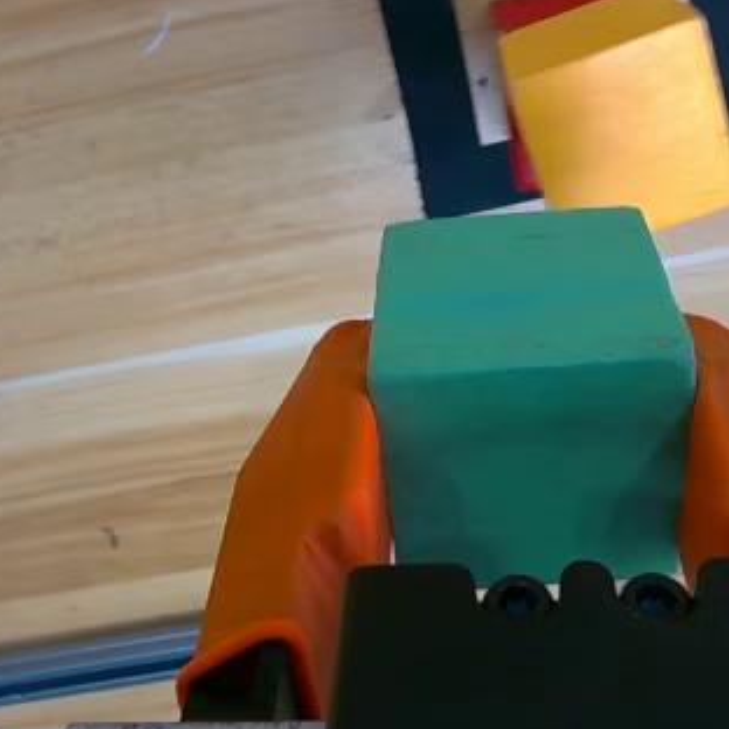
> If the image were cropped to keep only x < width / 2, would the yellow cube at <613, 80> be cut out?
yes
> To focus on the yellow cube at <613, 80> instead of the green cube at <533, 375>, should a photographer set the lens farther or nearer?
farther
